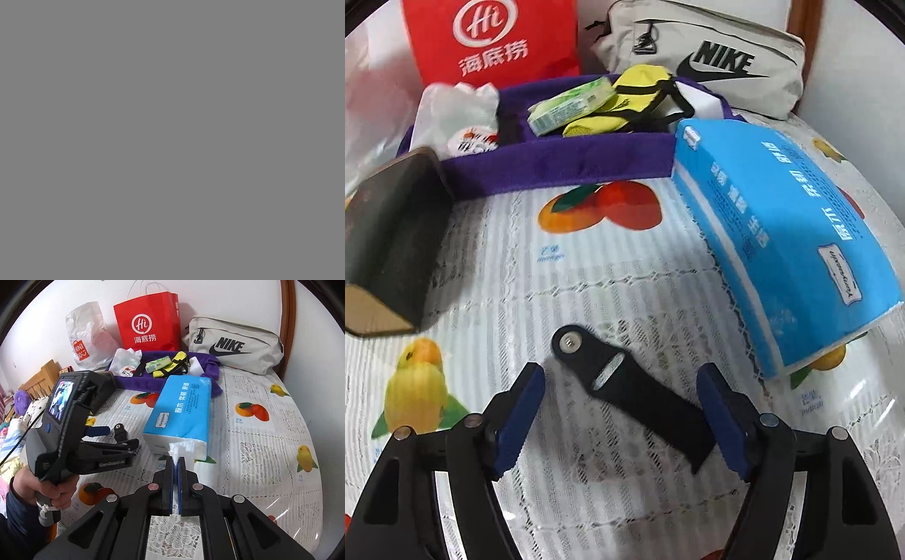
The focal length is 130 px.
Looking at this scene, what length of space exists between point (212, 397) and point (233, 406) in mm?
50

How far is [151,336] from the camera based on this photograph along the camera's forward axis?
410mm

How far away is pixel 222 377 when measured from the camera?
347mm

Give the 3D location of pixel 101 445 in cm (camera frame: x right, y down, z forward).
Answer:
(-9.6, 2.4, 15.1)

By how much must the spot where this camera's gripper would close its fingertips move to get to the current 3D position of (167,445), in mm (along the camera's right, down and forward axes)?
(-12, -11, 53)

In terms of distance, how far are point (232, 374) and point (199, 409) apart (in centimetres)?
26.5

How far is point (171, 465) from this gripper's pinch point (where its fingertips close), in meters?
0.023

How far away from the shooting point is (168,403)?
20.2 centimetres

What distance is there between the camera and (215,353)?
382mm

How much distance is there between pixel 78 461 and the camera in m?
0.102

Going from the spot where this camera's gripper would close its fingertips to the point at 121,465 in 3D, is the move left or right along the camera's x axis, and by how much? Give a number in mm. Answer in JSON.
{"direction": "left", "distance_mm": 69}

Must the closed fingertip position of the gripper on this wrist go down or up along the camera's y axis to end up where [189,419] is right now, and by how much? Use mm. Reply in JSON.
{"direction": "up", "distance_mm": 46}

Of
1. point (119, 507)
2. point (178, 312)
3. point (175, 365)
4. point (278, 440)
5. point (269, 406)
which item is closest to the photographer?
point (119, 507)

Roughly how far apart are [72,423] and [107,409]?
224 mm

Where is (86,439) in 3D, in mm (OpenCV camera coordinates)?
(-196, 29, 243)

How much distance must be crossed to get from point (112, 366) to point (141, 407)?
214 mm

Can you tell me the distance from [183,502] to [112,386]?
361 millimetres

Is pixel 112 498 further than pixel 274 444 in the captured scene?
No

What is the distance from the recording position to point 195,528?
13.1cm

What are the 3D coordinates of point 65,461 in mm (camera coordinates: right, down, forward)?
(-106, 33, 91)

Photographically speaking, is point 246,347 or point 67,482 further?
point 246,347

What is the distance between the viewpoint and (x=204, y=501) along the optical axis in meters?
0.064

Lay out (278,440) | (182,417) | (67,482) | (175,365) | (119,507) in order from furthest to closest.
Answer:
(175,365), (278,440), (182,417), (67,482), (119,507)

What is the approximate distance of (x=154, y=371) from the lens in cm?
34.3

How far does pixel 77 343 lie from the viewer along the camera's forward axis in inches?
14.03

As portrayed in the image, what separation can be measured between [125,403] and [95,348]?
336mm

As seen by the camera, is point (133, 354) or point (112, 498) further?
point (133, 354)
